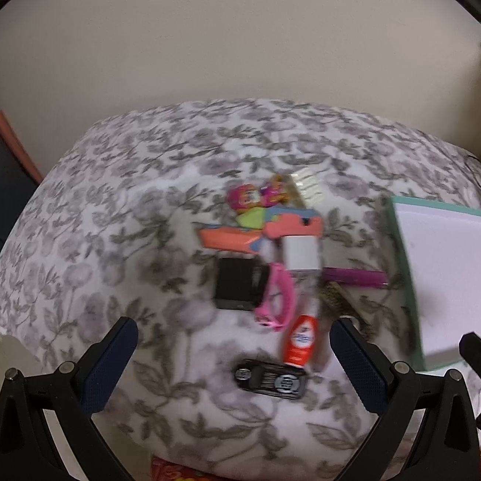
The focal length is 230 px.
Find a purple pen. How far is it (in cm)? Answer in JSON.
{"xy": [355, 278], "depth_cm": 24.2}
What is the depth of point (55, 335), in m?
0.273
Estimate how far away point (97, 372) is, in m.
0.066
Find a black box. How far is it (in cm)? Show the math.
Pixel: (239, 289)
Edges: (239, 309), (243, 257)
Apparent size = √((243 − 239)² + (309 − 257)²) = 52 px
Real size ≈ 5.8 cm
Depth = focal length × real size ÷ apparent size = 230 × 5.8 ÷ 52 = 25.7 cm
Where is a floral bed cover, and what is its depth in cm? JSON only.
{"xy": [122, 208], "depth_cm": 37.5}
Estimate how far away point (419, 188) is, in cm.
29.2
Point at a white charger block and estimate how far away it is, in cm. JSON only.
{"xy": [301, 254], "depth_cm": 25.1}
